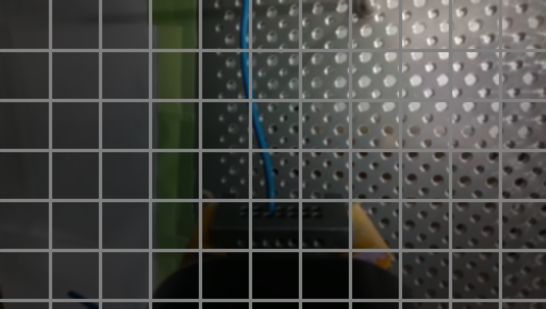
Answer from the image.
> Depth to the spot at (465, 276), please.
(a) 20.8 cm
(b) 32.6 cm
(b) 32.6 cm
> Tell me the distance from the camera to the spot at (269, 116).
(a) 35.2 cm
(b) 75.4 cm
(a) 35.2 cm
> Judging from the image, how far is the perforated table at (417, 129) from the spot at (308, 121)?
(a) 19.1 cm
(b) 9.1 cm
(b) 9.1 cm
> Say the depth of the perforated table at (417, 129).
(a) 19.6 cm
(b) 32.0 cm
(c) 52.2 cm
(b) 32.0 cm
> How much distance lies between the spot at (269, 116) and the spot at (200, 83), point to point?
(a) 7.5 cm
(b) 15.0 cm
(a) 7.5 cm
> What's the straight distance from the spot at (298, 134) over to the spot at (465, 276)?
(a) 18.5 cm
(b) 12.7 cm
(a) 18.5 cm
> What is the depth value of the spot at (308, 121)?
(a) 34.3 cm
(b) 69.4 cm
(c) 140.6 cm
(a) 34.3 cm
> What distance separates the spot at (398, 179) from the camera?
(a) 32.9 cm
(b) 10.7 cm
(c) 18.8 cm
(a) 32.9 cm
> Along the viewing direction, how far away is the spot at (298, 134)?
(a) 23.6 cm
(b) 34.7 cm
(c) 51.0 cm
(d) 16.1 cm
(b) 34.7 cm
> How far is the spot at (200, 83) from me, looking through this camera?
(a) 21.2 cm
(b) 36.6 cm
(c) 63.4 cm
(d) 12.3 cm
(b) 36.6 cm
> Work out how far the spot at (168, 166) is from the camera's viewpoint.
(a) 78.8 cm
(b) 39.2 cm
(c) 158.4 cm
(b) 39.2 cm
